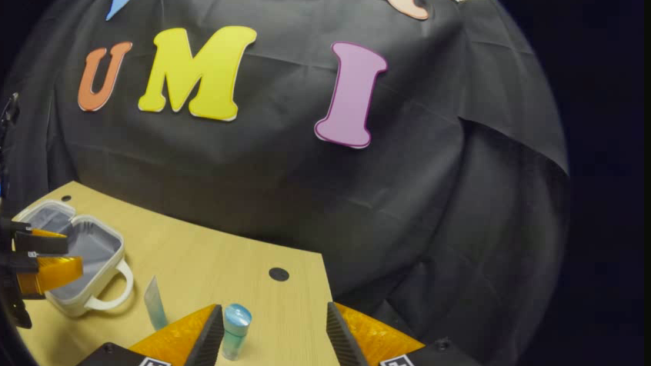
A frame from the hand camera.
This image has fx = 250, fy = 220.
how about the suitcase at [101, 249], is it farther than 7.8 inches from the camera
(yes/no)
Yes.
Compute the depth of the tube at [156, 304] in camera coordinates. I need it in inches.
Depth: 10.1 inches.
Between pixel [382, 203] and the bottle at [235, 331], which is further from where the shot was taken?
It would be pixel [382, 203].
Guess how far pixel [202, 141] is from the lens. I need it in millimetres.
I'd estimate 597 millimetres.
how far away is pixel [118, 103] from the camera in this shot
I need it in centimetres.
I'd estimate 53.2 centimetres.
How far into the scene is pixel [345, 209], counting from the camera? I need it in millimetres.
Around 753 millimetres.
